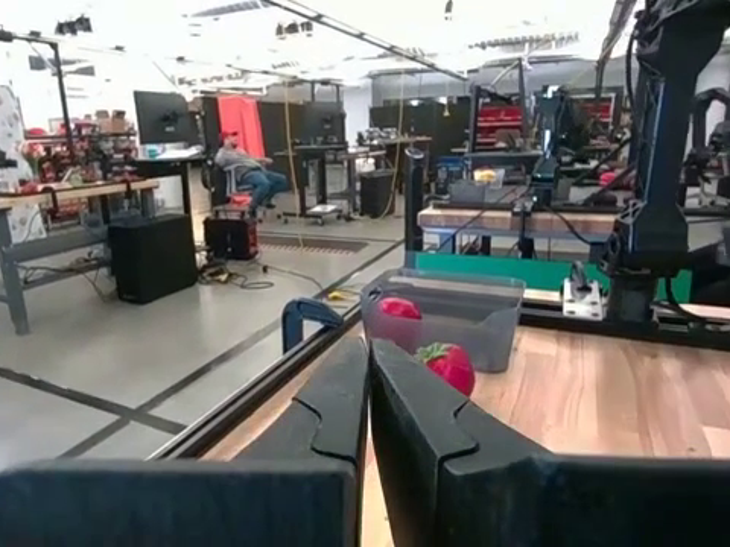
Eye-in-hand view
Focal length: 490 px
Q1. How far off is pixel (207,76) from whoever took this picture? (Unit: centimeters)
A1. Around 543.6cm.

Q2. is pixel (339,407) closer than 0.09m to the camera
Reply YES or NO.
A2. YES

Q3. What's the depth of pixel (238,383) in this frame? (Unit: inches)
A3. Pixel (238,383) sits about 93.9in away.

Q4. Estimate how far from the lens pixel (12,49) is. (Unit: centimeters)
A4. Approximately 422.9cm.

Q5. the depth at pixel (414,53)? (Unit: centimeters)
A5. Approximately 550.7cm.

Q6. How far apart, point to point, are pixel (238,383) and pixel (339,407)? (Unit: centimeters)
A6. It's about 245.4cm.

